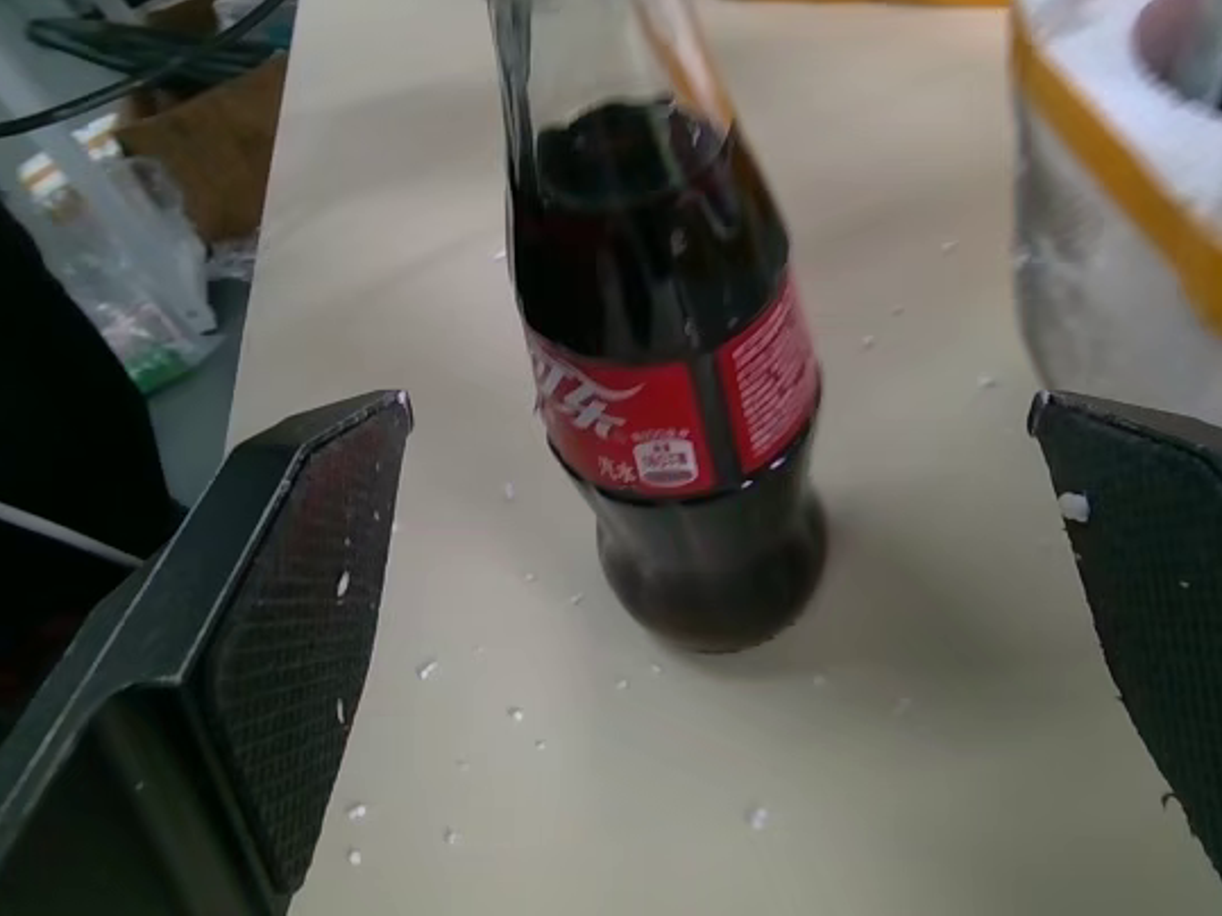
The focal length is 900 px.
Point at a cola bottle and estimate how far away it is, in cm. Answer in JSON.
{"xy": [674, 366], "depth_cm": 14.5}
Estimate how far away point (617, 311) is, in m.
0.141
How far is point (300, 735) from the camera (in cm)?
6.9
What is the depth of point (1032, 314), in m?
0.226
